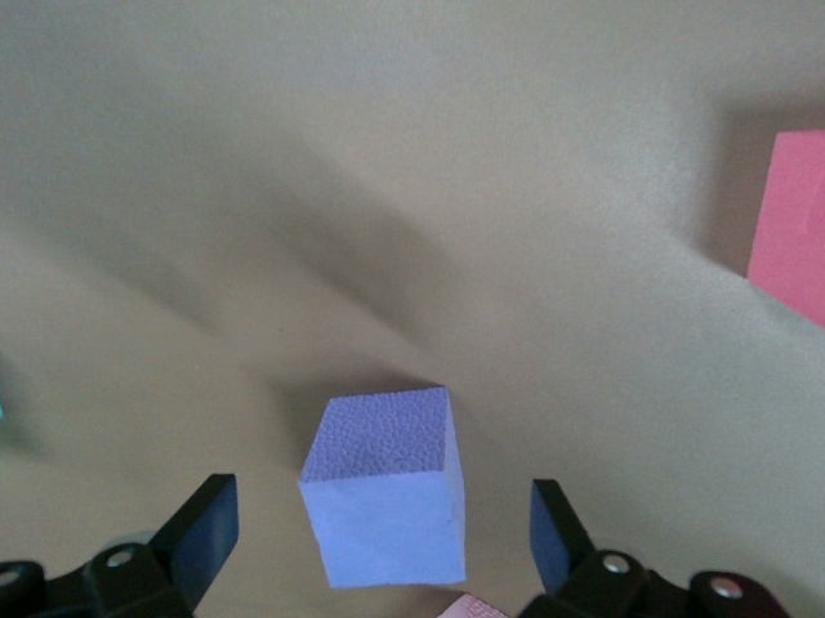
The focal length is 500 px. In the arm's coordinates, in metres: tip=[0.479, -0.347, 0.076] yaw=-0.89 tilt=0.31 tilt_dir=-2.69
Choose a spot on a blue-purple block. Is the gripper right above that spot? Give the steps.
Blue-purple block: at (382, 482)
Where the gripper would land: (406, 376)
Gap right in the image ~ -0.006 m
Gap up in the image ~ -0.015 m
Image right, in the arm's axes = (cos(yaw), sin(yaw)) = (cos(-0.89), sin(-0.89)) = (0.629, -0.777)
Image up, in the arm's axes = (-sin(yaw), cos(yaw)) = (0.777, 0.629)
Move = gap right * image right + gap up * image up = -0.006 * (0.629, -0.777) + (-0.015) * (0.777, 0.629) = (-0.015, -0.005) m
Goal = tip + move = (0.479, -0.347) + (-0.015, -0.005) = (0.464, -0.352) m
Distance to move = sqrt((-0.015)**2 + (-0.005)**2) = 0.016 m
Lined up (within 0.02 m)? 0.016 < 0.02, so yes
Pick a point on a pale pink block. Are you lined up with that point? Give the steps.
Pale pink block: at (786, 267)
Where the gripper would land: (406, 376)
Gap right in the image ~ 0.147 m
Gap up in the image ~ 0.062 m
Image right, in the arm's axes = (cos(yaw), sin(yaw)) = (cos(-0.89), sin(-0.89)) = (0.629, -0.777)
Image up, in the arm's axes = (-sin(yaw), cos(yaw)) = (0.777, 0.629)
Move = gap right * image right + gap up * image up = 0.147 * (0.629, -0.777) + 0.062 * (0.777, 0.629) = (0.141, -0.075) m
Goal = tip + move = (0.479, -0.347) + (0.141, -0.075) = (0.620, -0.422) m
Distance to move = sqrt(0.141**2 + (-0.075)**2) = 0.160 m
Lined up (within 0.02 m)? 0.160 >= 0.02, so no
